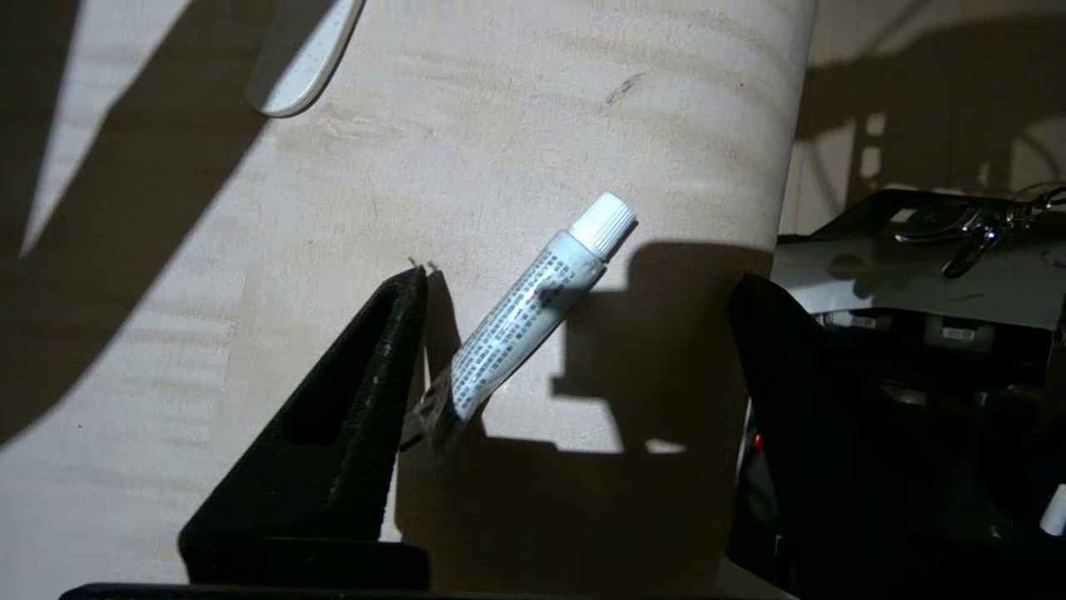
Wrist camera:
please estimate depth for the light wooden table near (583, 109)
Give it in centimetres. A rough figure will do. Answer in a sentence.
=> The light wooden table near (583, 109) sits 13 cm from the camera.
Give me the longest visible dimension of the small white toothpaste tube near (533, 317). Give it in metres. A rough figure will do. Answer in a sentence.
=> Measured along its longest side, the small white toothpaste tube near (533, 317) is about 0.07 m.
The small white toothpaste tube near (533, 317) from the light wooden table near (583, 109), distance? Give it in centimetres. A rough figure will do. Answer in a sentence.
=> The distance from the small white toothpaste tube near (533, 317) to the light wooden table near (583, 109) is 5 cm.
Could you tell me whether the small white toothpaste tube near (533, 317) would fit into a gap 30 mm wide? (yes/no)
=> Yes.
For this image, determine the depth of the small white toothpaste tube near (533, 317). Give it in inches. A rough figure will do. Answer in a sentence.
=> From the lens, the small white toothpaste tube near (533, 317) is about 5 in away.
